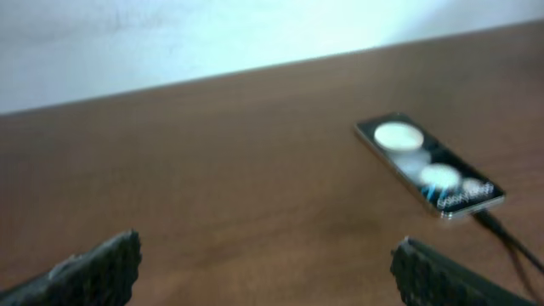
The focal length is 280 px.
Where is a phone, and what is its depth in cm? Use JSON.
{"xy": [457, 191], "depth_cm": 26.5}
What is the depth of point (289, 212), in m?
0.278
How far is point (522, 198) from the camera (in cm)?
25.8
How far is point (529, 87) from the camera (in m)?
0.408
